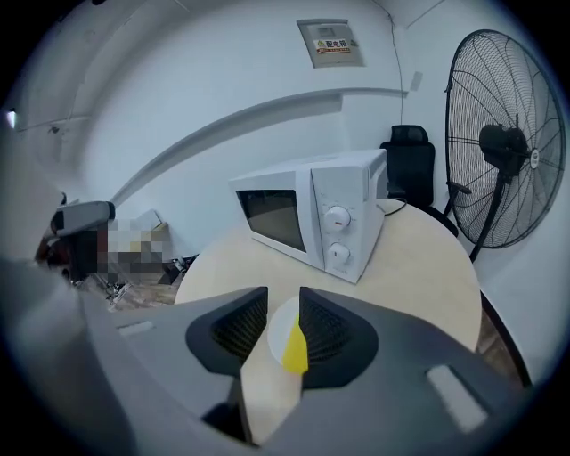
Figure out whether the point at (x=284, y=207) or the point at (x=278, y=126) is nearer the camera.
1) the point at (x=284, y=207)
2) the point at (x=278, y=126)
1) the point at (x=284, y=207)

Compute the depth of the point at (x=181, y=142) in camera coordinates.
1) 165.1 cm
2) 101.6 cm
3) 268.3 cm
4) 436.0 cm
2) 101.6 cm

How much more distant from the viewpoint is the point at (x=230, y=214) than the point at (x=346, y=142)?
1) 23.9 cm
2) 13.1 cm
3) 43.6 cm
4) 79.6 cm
3) 43.6 cm

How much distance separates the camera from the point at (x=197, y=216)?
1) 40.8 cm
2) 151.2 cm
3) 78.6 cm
2) 151.2 cm

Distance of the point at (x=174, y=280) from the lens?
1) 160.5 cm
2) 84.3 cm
1) 160.5 cm

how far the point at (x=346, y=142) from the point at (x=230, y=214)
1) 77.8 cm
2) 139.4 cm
2) 139.4 cm

